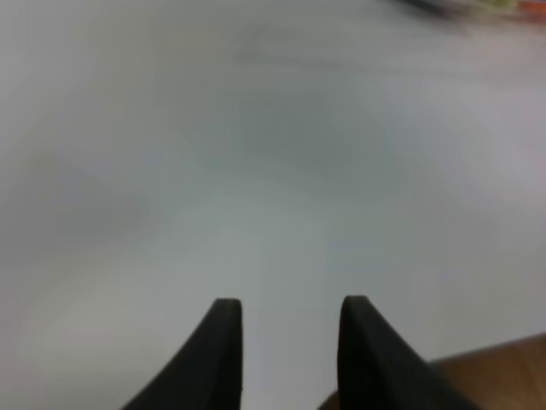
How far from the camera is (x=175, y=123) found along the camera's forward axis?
0.481 meters

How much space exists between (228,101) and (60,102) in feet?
0.511

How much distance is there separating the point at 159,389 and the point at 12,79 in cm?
50.4

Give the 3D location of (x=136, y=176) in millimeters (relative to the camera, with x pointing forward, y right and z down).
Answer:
(445, -121, -27)

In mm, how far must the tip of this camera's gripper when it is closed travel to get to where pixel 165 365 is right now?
258

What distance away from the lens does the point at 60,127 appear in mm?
471

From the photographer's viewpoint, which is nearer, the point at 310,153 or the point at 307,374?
the point at 307,374

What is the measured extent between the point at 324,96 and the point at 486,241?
0.204 m

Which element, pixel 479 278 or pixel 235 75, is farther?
pixel 235 75

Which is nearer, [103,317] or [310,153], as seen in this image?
[103,317]

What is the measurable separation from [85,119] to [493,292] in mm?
379

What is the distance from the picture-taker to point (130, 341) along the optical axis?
0.364m

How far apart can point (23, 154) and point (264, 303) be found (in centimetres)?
25.0

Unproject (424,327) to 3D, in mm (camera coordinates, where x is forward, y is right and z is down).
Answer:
(380, 107, 87)

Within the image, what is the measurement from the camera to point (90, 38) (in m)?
0.539

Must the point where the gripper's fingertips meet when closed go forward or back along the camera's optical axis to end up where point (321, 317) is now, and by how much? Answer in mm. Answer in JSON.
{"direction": "forward", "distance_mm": 257}

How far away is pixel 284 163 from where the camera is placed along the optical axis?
0.460 m

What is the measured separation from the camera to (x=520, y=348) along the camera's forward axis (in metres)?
0.379

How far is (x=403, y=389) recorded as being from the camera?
0.083m

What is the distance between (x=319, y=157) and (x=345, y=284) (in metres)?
0.125

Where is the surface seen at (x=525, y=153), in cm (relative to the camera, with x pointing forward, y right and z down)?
(48.0, 22.7, -5.0)

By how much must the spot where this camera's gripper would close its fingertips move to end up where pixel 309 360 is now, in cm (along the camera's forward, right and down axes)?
(23.9, 1.9, 7.6)

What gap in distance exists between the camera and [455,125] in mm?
496

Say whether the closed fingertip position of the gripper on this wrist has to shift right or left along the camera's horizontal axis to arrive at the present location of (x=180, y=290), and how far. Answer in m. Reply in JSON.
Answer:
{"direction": "left", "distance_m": 0.076}

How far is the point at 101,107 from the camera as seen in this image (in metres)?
0.487
